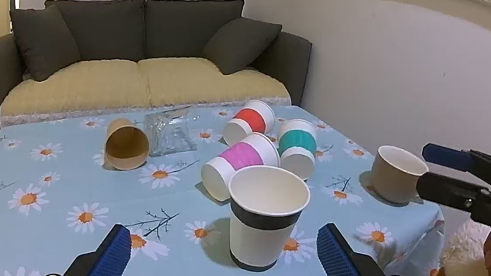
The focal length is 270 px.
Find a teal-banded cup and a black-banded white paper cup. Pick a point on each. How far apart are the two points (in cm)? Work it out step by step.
Teal-banded cup: pixel (295, 137), depth ≈ 41.7 cm
Black-banded white paper cup: pixel (268, 198), depth ≈ 23.4 cm
Gap across the image ≈ 9.9 cm
Depth gap = 41.7 − 23.4 = 18.3 cm
Distance = √(gap across the image² + depth gap²) = √(9.9² + 18.3²) = 20.8 cm
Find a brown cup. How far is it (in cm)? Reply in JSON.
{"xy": [126, 147], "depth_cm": 39.0}
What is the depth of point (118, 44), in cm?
117.5
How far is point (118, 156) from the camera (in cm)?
40.1
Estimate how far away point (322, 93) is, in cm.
103.1
